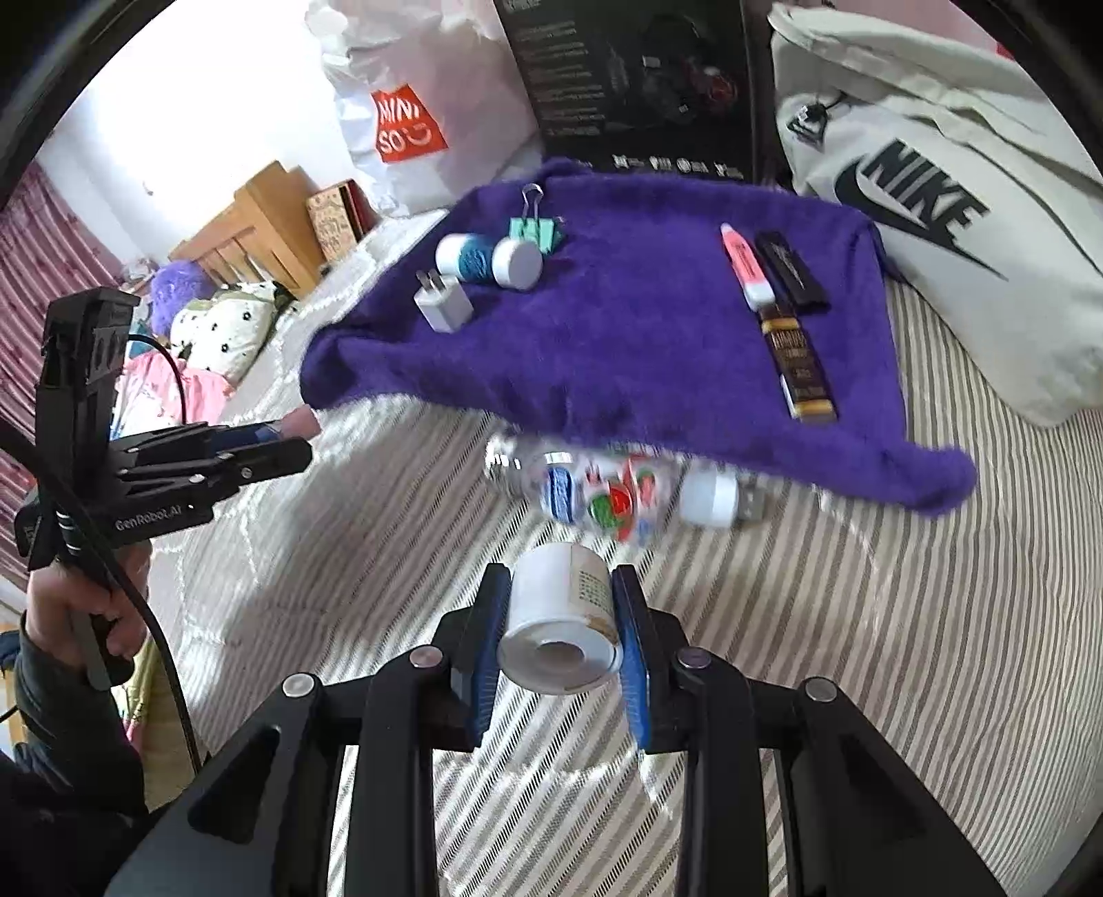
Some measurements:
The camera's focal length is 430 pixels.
1. If the frame stays fixed, which way must the picture move to put the wooden headboard seen at (256, 228) in the centre, left or right?
Right.
2. Were the wooden headboard seen at (256, 228) exchanged with an item placed at the very middle of the picture, in which direction, left or right, would the wooden headboard seen at (256, 228) be carried?
Right.
3. If a torch held at the camera lights two identical objects, which ends up lit more strongly, the white USB plug seen at (717, 497) or the white cylindrical bottle seen at (562, 622)?
The white cylindrical bottle.
